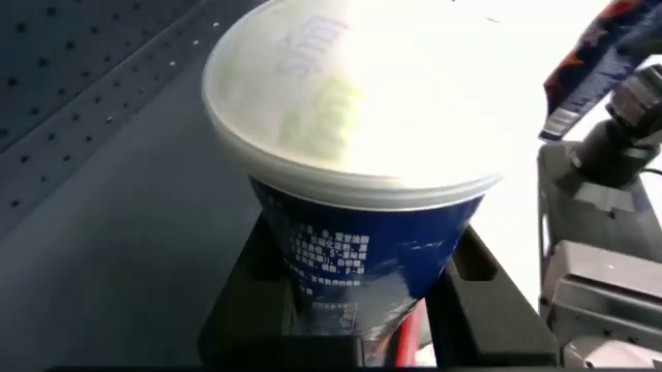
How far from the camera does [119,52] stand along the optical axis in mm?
307

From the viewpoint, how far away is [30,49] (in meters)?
0.23

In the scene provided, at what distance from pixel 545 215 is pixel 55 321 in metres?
0.56

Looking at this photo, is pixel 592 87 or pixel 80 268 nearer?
pixel 80 268

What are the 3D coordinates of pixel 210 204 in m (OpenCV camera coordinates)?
(-0.100, 0.010, 0.285)

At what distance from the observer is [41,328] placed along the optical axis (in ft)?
0.71

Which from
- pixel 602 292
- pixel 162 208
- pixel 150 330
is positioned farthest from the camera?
pixel 602 292

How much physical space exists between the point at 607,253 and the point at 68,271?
1.858 ft

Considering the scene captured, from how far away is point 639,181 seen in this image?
1.641ft

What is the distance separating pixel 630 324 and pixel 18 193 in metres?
0.62

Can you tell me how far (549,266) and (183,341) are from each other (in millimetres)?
448

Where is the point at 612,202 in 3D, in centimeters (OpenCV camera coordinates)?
(40.2, 1.4, 48.1)

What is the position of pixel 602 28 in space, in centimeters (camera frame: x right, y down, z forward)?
(27.2, -16.4, 33.8)

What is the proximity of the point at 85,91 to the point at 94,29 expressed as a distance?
0.05m

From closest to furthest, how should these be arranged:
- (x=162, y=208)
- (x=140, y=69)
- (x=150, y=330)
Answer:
(x=150, y=330) → (x=162, y=208) → (x=140, y=69)

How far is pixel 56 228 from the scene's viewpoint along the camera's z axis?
10.09 inches

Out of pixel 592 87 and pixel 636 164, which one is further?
pixel 636 164

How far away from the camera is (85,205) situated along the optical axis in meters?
0.27

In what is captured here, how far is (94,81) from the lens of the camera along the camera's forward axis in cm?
28.9

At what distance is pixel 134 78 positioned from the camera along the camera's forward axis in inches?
13.03

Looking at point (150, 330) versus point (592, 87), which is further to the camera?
point (592, 87)

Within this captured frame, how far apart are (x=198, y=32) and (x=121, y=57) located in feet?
0.40

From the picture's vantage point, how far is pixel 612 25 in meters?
0.33
